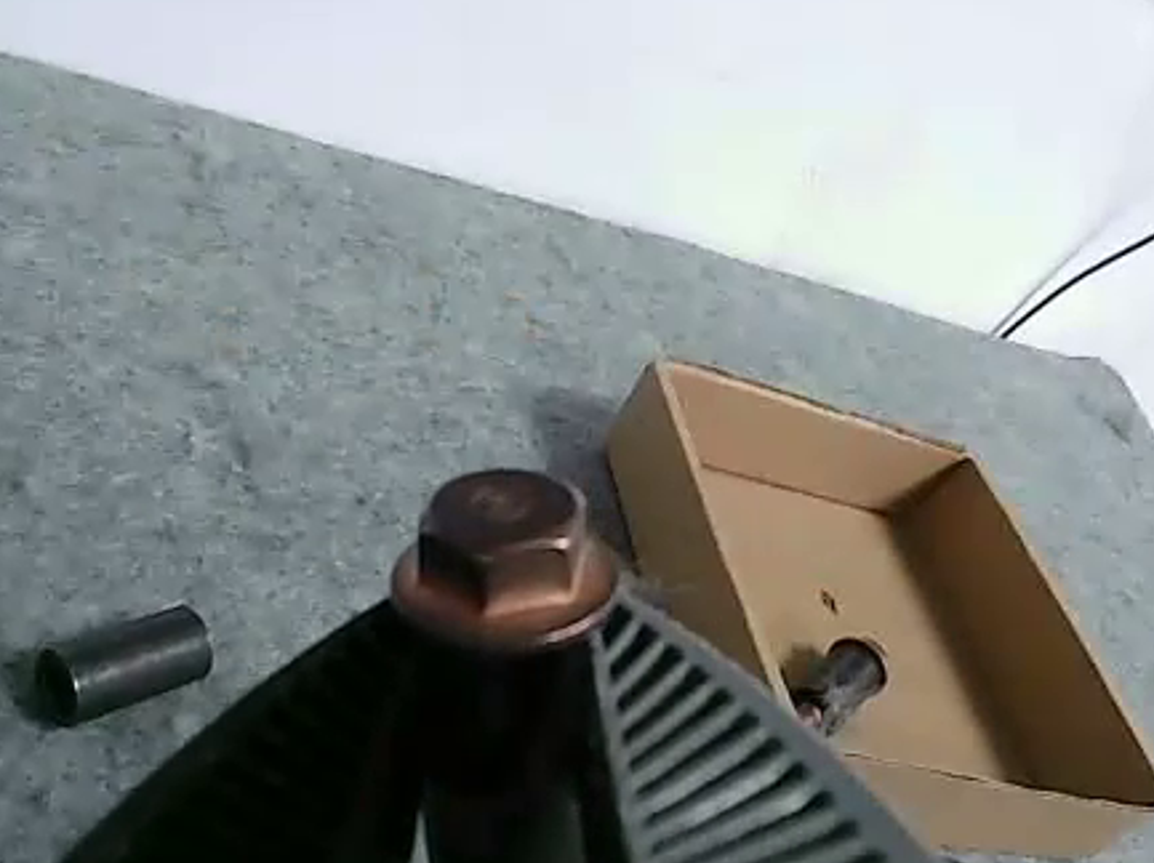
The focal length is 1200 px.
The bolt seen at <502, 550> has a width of 0.02 m.
